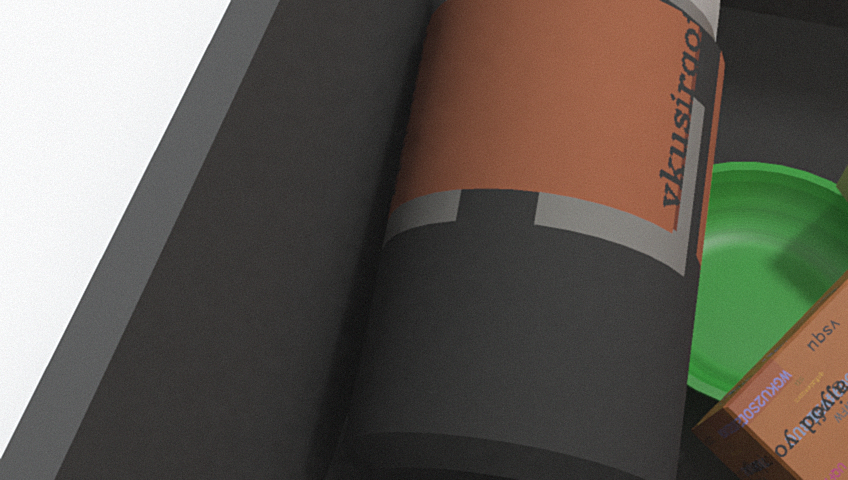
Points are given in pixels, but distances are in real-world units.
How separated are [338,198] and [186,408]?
0.091 meters

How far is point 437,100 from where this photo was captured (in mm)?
330

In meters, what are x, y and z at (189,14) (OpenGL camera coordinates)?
(-0.079, 0.076, -0.474)

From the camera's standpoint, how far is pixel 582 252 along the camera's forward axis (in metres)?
0.303

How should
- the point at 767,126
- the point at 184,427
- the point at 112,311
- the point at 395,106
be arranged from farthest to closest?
the point at 767,126 → the point at 395,106 → the point at 184,427 → the point at 112,311

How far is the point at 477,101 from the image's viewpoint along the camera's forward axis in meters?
0.320

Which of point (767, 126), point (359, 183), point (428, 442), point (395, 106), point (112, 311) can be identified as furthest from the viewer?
point (767, 126)

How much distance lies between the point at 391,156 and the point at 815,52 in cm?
17.6

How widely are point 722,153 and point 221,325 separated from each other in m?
0.239

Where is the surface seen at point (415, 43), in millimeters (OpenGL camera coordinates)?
(-2, 50, -361)

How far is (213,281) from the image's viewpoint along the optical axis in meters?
0.226

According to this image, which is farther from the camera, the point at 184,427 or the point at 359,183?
the point at 359,183

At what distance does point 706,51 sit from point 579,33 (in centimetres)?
3.6

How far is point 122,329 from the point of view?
0.189 meters

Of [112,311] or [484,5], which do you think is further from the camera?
[484,5]

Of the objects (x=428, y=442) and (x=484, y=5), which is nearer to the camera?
(x=428, y=442)

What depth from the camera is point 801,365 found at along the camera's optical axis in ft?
1.024

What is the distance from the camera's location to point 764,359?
331 mm

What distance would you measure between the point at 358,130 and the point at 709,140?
8.5 centimetres

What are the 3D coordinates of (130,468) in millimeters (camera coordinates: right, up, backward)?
(-42, -33, -204)

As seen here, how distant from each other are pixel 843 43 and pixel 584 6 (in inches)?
6.98

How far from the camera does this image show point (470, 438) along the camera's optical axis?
0.289 meters

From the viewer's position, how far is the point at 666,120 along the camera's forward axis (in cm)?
32.0
